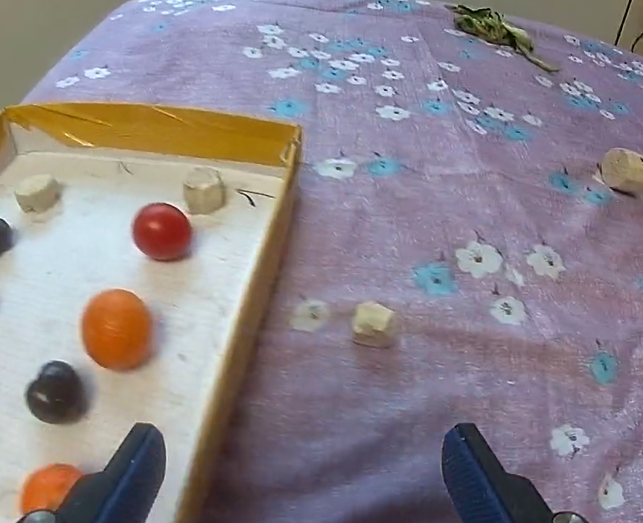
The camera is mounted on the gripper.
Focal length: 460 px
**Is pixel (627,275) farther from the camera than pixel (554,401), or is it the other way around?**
pixel (627,275)

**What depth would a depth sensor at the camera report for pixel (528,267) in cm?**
24.7

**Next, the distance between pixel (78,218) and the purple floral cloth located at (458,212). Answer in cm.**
23.3

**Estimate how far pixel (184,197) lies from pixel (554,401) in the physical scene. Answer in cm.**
23.3

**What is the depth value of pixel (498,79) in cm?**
42.0

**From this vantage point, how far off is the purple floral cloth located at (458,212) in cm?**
27.3

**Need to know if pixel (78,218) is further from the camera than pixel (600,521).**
yes

